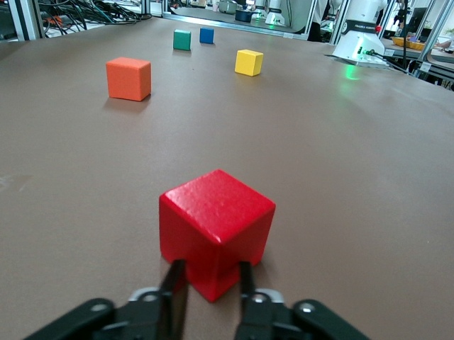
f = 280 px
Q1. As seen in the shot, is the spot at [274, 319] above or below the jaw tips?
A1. In the shot, the spot at [274, 319] is below the jaw tips.

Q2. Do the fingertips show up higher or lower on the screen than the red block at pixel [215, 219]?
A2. The fingertips are lower in the photo.

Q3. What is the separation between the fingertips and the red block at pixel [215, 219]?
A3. 4.7 cm from the fingertips.

